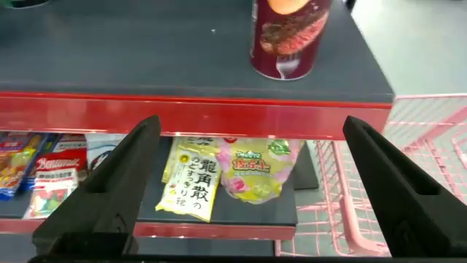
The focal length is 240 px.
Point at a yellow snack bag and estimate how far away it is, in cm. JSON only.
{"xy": [257, 160], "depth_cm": 48.9}
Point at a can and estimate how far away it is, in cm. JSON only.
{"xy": [289, 20], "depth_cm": 18.7}
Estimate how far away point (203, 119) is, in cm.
23.0
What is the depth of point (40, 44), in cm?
26.7
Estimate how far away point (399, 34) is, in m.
2.070
